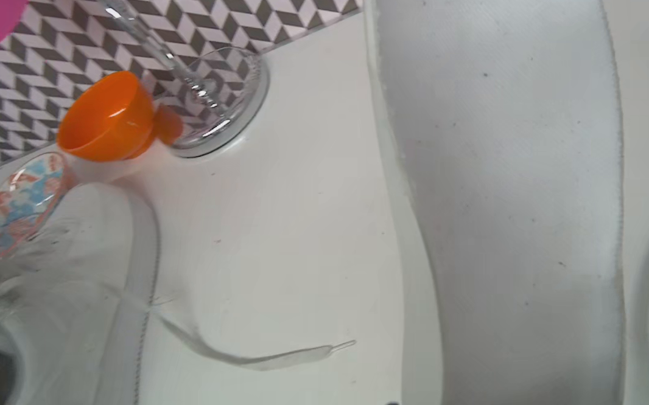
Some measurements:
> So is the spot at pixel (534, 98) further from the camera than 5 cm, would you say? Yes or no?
Yes
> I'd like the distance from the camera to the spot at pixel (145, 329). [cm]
Approximately 38.0 cm
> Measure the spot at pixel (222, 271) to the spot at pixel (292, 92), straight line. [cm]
Approximately 19.6 cm
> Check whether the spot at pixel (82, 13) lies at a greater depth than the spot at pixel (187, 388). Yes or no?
Yes
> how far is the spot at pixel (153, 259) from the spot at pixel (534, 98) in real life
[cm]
Approximately 38.3 cm
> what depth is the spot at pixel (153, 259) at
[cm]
Approximately 41.6 cm
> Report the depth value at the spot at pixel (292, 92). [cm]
Approximately 45.5 cm
